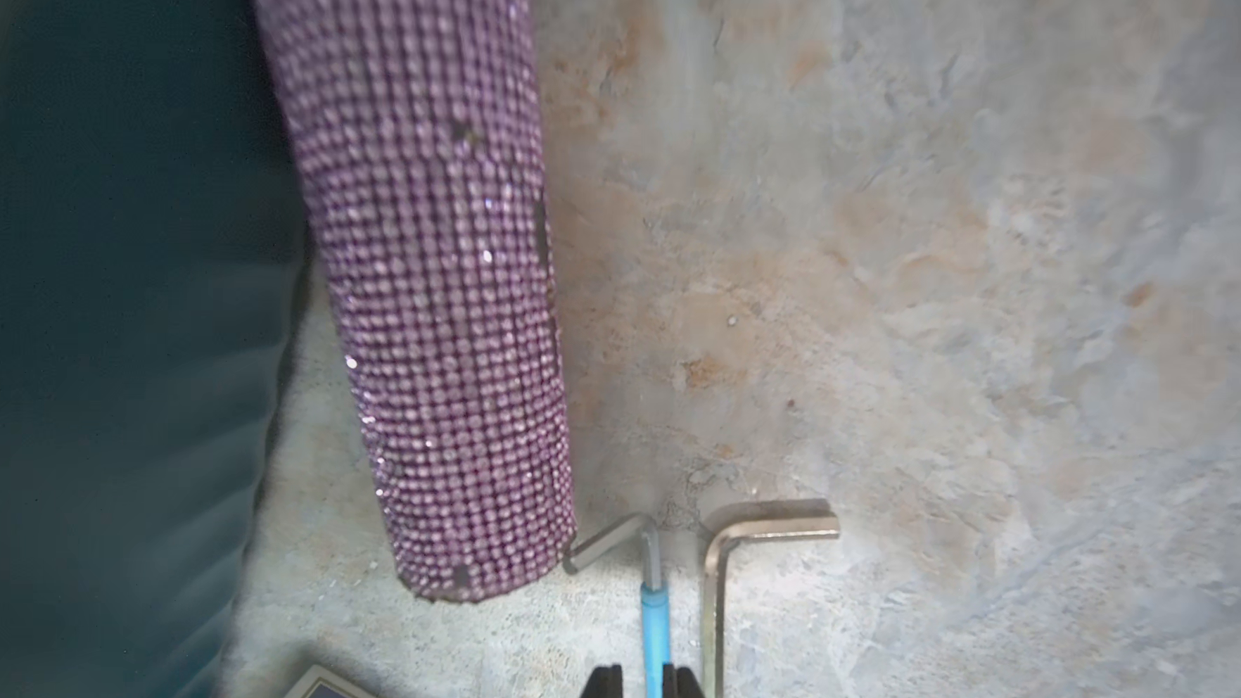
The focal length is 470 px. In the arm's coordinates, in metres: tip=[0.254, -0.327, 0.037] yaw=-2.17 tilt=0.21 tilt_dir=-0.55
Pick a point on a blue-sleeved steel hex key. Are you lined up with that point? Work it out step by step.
Blue-sleeved steel hex key: at (656, 631)
Spot straight below the gripper: (651, 600)
Error right in the picture ~ 0.001 m
Error up in the picture ~ -0.007 m
Picture right, in the arm's axes = (cos(yaw), sin(yaw)) = (cos(-2.17), sin(-2.17)) = (-0.564, -0.826)
Picture up, in the arm's axes = (-sin(yaw), cos(yaw)) = (0.826, -0.564)
Move = error right * picture right + error up * picture up = 0.001 * (-0.564, -0.826) + (-0.007) * (0.826, -0.564) = (-0.006, 0.003) m
Target = tip + move = (0.254, -0.327) + (-0.006, 0.003) = (0.248, -0.324) m
Length of the move = sqrt((-0.006)**2 + 0.003**2) = 0.007 m
Lined up (within 0.02 m)? 0.007 < 0.02, so yes
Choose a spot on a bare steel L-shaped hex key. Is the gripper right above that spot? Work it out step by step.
Bare steel L-shaped hex key: at (713, 610)
Spot straight below the gripper: (651, 600)
Error right in the picture ~ 0.016 m
Error up in the picture ~ -0.004 m
Picture right, in the arm's axes = (cos(yaw), sin(yaw)) = (cos(-2.17), sin(-2.17)) = (-0.564, -0.826)
Picture up, in the arm's axes = (-sin(yaw), cos(yaw)) = (0.826, -0.564)
Move = error right * picture right + error up * picture up = 0.016 * (-0.564, -0.826) + (-0.004) * (0.826, -0.564) = (-0.012, -0.011) m
Target = tip + move = (0.254, -0.327) + (-0.012, -0.011) = (0.242, -0.338) m
Length of the move = sqrt((-0.012)**2 + (-0.011)**2) = 0.016 m
Lined up (within 0.02 m)? 0.016 < 0.02, so yes
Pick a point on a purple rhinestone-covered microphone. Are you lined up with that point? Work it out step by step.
Purple rhinestone-covered microphone: at (442, 302)
Spot straight below the gripper: (651, 600)
Error right in the picture ~ -0.032 m
Error up in the picture ~ 0.069 m
Picture right, in the arm's axes = (cos(yaw), sin(yaw)) = (cos(-2.17), sin(-2.17)) = (-0.564, -0.826)
Picture up, in the arm's axes = (-sin(yaw), cos(yaw)) = (0.826, -0.564)
Move = error right * picture right + error up * picture up = -0.032 * (-0.564, -0.826) + 0.069 * (0.826, -0.564) = (0.075, -0.012) m
Target = tip + move = (0.254, -0.327) + (0.075, -0.012) = (0.329, -0.339) m
Length of the move = sqrt(0.075**2 + (-0.012)**2) = 0.076 m
Lined up (within 0.02 m)? 0.076 >= 0.02, so no
